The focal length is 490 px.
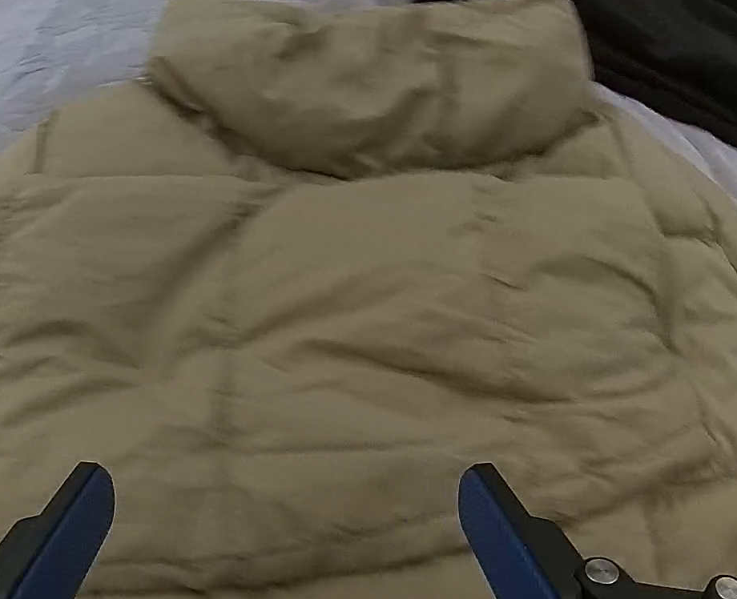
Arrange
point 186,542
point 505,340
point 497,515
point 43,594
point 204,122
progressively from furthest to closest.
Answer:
point 204,122, point 505,340, point 186,542, point 497,515, point 43,594

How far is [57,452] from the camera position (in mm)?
131

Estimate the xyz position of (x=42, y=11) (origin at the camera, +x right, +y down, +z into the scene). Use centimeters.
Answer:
(-29.3, -28.9, 33.8)

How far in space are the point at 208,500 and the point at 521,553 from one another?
0.307 ft

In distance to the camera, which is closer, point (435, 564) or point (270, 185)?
point (435, 564)

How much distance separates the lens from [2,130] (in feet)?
0.83

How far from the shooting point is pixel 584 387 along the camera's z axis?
17.0cm

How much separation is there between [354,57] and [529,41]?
0.10 meters

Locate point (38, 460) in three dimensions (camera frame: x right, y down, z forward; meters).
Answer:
(-0.106, 0.052, 0.128)

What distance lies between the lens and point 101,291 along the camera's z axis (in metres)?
0.16

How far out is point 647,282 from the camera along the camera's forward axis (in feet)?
0.65

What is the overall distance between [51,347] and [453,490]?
0.15 meters

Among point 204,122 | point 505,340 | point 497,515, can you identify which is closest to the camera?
point 497,515

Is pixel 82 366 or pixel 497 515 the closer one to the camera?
pixel 497 515

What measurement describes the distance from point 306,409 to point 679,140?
0.36 meters

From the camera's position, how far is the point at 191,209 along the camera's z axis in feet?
0.62

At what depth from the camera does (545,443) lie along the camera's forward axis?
0.16m

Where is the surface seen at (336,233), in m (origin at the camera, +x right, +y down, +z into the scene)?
(-0.012, -0.026, 0.190)

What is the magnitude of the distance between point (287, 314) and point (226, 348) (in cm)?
2.5

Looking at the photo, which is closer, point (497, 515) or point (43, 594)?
point (43, 594)

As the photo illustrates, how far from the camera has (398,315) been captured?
171 mm

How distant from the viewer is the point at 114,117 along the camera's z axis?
204 mm

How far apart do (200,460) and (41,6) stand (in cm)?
47.7
